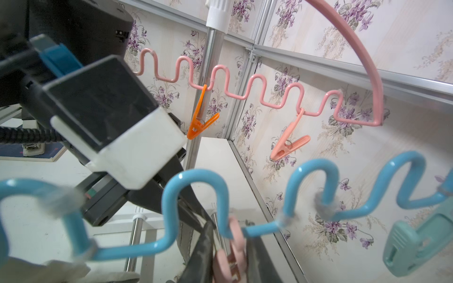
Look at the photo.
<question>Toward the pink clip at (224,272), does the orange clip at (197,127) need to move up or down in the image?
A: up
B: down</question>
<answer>B</answer>
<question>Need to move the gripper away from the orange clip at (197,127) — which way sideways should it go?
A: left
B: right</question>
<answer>B</answer>
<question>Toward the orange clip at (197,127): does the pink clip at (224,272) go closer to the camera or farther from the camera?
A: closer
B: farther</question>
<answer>B</answer>
